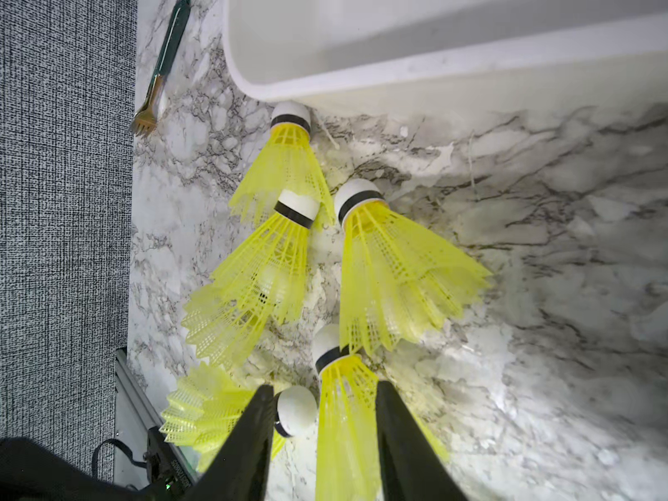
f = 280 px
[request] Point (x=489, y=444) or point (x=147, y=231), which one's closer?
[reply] Point (x=489, y=444).
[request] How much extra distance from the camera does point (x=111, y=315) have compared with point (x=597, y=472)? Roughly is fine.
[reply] Roughly 0.42 meters.
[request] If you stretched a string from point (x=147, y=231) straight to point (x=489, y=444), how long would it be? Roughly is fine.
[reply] Roughly 0.46 meters.
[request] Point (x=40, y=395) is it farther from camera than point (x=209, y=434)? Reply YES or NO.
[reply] YES.
